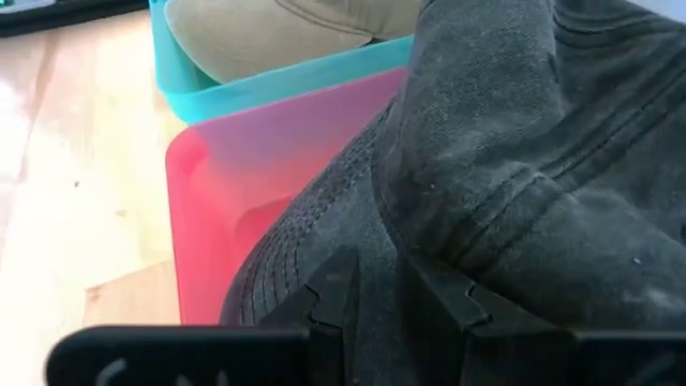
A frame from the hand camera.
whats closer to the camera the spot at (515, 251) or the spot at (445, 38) spot at (515, 251)
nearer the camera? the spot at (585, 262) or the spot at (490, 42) spot at (585, 262)
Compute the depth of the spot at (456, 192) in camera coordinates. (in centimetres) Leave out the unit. 8.6
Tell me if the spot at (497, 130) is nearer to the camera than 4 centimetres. No.
